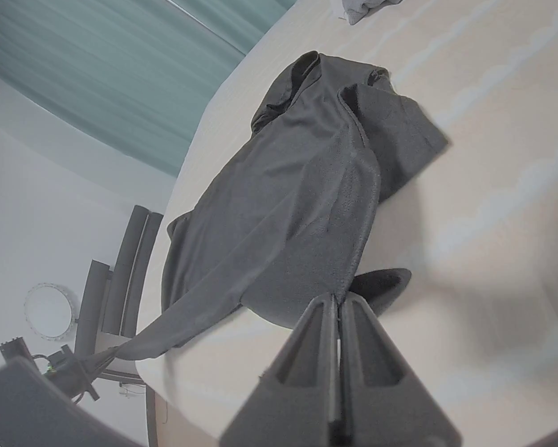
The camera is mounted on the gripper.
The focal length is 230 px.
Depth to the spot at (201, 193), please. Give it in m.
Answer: About 0.554 m from the camera.
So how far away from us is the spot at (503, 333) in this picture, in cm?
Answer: The camera is 7.3 cm from the spot at (503, 333).
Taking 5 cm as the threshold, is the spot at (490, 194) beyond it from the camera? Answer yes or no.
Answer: Yes.
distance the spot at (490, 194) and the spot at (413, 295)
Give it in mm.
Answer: Close to 73 mm.
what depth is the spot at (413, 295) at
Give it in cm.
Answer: Estimated at 11.8 cm.
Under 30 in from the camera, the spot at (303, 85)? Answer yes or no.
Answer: Yes.
